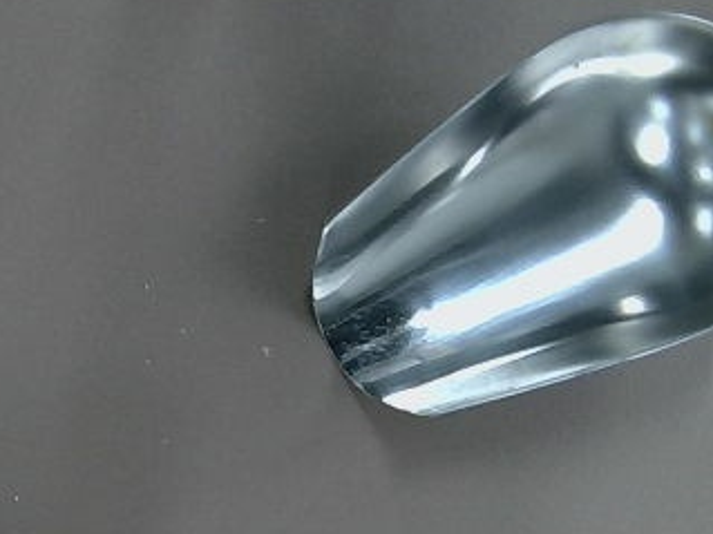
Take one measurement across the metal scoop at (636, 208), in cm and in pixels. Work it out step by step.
Physical span ≈ 10.3 cm
Opposite edges: (582, 29), (678, 343)
Apparent span = sqrt((678 - 582)^2 + (343 - 29)^2) = 328 px
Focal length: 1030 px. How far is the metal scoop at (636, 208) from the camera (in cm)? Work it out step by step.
Distance = focal length * physical span / apparent span = 1030 * 10.3 / 328 = 32.3 cm
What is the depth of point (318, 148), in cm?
34.1
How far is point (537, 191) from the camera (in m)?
0.323
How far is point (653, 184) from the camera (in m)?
0.319
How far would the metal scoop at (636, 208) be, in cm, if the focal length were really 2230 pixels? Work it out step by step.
Distance = focal length * physical span / apparent span = 2230 * 10.3 / 328 = 70.0 cm
